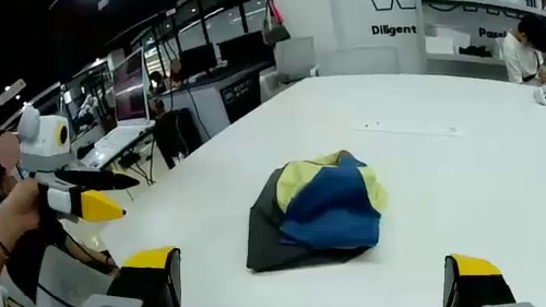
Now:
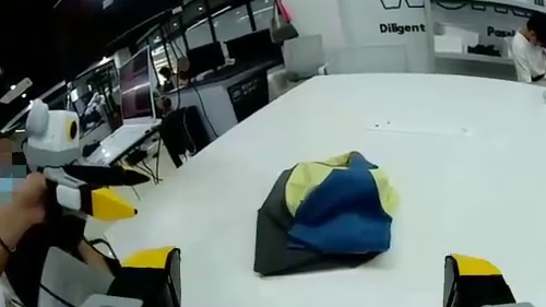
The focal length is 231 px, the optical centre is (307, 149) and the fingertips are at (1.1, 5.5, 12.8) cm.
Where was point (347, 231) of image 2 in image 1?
[337, 226]
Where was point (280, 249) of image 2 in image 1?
[272, 245]
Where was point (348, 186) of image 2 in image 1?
[337, 183]
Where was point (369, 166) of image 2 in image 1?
[358, 164]
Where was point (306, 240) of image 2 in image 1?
[297, 237]
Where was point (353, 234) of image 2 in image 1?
[342, 230]
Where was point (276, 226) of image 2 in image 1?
[268, 223]
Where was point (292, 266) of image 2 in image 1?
[284, 261]
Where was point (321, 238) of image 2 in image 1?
[312, 234]
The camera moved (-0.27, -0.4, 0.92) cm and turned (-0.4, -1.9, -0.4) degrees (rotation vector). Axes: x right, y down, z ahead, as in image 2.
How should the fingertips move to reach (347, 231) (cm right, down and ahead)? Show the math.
Match in image 1: (337, 226)
Lens distortion: small
Corrected for the turn = (337, 226) rotated by (0.4, 1.9, 0.4) degrees = (344, 225)
Shift in y = 225 - 231 = -6 px, too small to triangulate
Depth ≈ 26.6 cm
Right of the camera ≈ 4.9 cm
Down from the camera ≈ 9.9 cm
From the fingertips = (right, down, depth) - fingertips = (4.9, 9.9, 26.6) - (1.1, 5.5, 12.8) = (3.8, 4.4, 13.8) cm
Between the fingers? no
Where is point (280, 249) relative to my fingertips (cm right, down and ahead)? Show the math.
Match in image 1: (272, 245)
Lens distortion: small
Corrected for the turn = (272, 245) rotated by (0.4, 1.9, 0.4) degrees = (279, 242)
Shift in y = 242 - 249 = -7 px, too small to triangulate
Depth ≈ 28.5 cm
Right of the camera ≈ -3.7 cm
Down from the camera ≈ 13.3 cm
From the fingertips = (right, down, depth) - fingertips = (-3.7, 13.3, 28.5) - (1.1, 5.5, 12.8) = (-4.8, 7.8, 15.7) cm
Between the fingers? no
